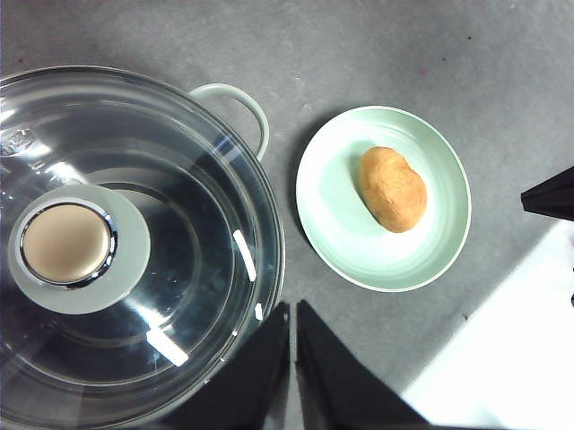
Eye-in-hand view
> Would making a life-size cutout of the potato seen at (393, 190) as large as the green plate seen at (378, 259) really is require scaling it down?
no
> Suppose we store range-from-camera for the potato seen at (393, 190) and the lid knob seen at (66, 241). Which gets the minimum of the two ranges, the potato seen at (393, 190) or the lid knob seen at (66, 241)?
the lid knob
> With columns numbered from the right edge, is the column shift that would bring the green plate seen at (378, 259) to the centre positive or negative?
positive
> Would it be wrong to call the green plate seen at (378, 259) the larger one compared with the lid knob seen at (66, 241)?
no
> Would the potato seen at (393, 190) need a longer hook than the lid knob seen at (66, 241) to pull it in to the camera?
yes
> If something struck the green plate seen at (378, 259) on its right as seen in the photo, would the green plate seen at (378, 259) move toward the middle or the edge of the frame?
the middle
